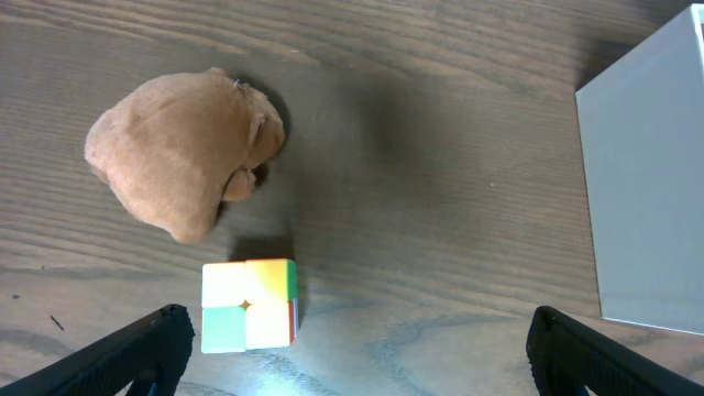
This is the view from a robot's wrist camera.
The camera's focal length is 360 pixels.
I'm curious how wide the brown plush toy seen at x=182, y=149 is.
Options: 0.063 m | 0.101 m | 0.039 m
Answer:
0.101 m
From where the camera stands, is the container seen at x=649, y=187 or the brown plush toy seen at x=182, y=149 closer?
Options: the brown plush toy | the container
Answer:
the brown plush toy
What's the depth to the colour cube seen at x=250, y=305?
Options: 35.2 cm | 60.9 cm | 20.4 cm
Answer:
20.4 cm
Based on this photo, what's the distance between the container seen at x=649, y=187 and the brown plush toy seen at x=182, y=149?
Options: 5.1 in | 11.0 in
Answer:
11.0 in
